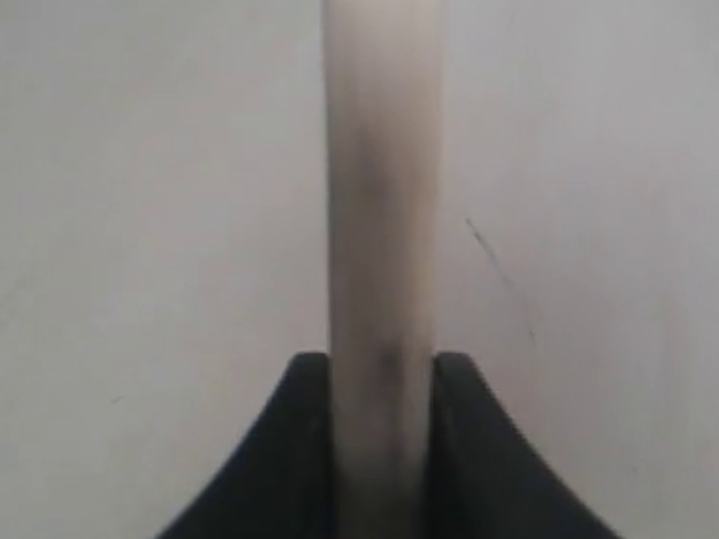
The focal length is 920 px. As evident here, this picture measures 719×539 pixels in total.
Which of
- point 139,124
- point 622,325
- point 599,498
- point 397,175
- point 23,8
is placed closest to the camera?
point 397,175

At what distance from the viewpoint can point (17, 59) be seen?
39.7cm

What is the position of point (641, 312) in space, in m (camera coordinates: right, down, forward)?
(0.101, 0.015, 0.335)

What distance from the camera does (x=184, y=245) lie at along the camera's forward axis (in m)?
0.33

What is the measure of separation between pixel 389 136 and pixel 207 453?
0.656ft

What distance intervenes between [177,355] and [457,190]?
0.459ft

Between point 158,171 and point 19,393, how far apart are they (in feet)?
0.36

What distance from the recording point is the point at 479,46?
472 millimetres

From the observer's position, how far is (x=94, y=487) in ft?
0.83

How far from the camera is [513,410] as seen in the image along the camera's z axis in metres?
0.29

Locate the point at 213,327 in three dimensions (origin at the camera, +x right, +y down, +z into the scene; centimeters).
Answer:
(-4.6, 1.8, 29.9)

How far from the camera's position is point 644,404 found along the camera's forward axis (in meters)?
0.30

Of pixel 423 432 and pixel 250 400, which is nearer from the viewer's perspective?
pixel 423 432

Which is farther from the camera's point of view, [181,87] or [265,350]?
[181,87]

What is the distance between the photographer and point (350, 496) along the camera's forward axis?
0.10m

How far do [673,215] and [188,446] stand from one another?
225mm

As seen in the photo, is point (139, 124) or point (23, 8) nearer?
point (139, 124)

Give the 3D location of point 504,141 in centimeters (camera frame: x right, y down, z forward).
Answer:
(6.4, -5.7, 40.6)

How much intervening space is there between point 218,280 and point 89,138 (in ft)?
0.31

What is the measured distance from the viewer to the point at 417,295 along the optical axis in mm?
87

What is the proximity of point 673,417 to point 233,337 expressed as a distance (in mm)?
141

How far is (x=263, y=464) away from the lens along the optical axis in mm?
91

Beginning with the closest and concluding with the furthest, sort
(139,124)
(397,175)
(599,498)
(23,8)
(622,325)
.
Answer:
(397,175) < (599,498) < (622,325) < (139,124) < (23,8)
